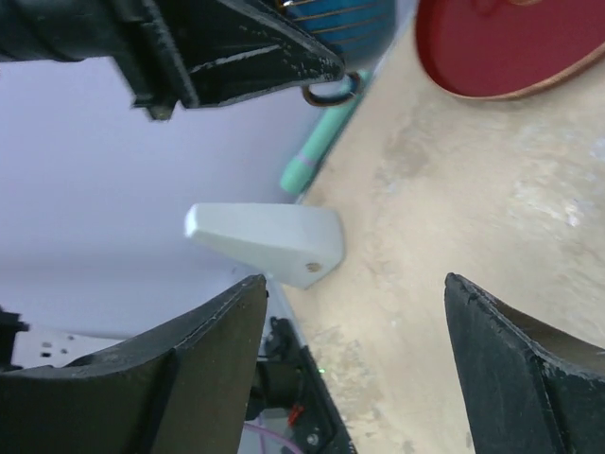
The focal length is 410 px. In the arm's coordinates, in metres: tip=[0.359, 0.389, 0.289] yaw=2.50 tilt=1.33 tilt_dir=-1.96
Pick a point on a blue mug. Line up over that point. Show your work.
Blue mug: at (353, 24)
Spot straight below the gripper: (599, 361)
Offset right in the picture ≈ -0.004 m
Offset up in the picture ≈ 0.148 m
Picture right, in the arm's axes = (cos(yaw), sin(yaw)) = (cos(2.50), sin(2.50)) = (-0.801, 0.598)
Picture up, in the arm's axes = (-sin(yaw), cos(yaw)) = (-0.598, -0.801)
Move = offset right · picture right + offset up · picture up = -0.004 · (-0.801, 0.598) + 0.148 · (-0.598, -0.801) = (-0.085, -0.121) m
Target = tip + move = (0.359, 0.389) + (-0.085, -0.121) = (0.274, 0.268) m
Length of the move = √((-0.085)² + (-0.121)²) = 0.148 m
Lined up already (within 0.02 m)? 0.148 ≥ 0.02, so no
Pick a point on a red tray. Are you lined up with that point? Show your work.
Red tray: at (500, 47)
Spot straight below the gripper: (599, 361)
Offset right in the picture ≈ -0.018 m
Offset up in the picture ≈ 0.328 m
Picture right, in the arm's axes = (cos(yaw), sin(yaw)) = (cos(2.50), sin(2.50)) = (-0.801, 0.598)
Picture up, in the arm's axes = (-sin(yaw), cos(yaw)) = (-0.598, -0.801)
Move = offset right · picture right + offset up · picture up = -0.018 · (-0.801, 0.598) + 0.328 · (-0.598, -0.801) = (-0.182, -0.273) m
Target = tip + move = (0.359, 0.389) + (-0.182, -0.273) = (0.177, 0.116) m
Length of the move = √((-0.182)² + (-0.273)²) = 0.328 m
Lined up (within 0.02 m)? 0.328 ≥ 0.02, so no
